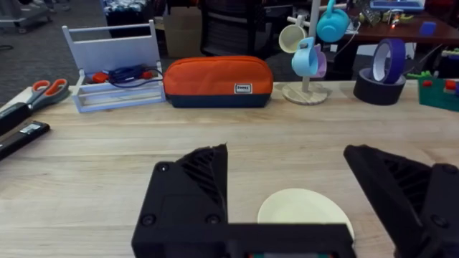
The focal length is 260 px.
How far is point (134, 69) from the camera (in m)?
0.614
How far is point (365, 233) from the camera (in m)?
0.322
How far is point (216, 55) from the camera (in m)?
2.006
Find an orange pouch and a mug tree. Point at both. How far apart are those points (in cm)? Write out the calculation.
Orange pouch: pixel (218, 81), depth ≈ 54.1 cm
Mug tree: pixel (314, 21), depth ≈ 50.6 cm
Gap across the image ≈ 21.7 cm
Depth gap = 54.1 − 50.6 = 3.5 cm
Distance = √(gap across the image² + depth gap²) = √(21.7² + 3.5²) = 22.0 cm
